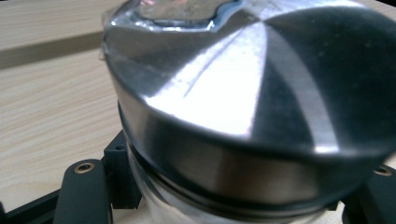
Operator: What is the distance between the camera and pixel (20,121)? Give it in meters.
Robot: Somewhere near 0.150 m.
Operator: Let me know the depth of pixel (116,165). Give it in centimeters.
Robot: It's about 7.7 cm away.
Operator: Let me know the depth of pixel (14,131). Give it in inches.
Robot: Maybe 5.6 in.
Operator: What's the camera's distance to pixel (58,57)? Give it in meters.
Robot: 0.210 m, roughly.
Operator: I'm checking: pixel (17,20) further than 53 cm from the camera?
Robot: no
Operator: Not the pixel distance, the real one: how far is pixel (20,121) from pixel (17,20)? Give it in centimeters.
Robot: My estimate is 19.4 cm.
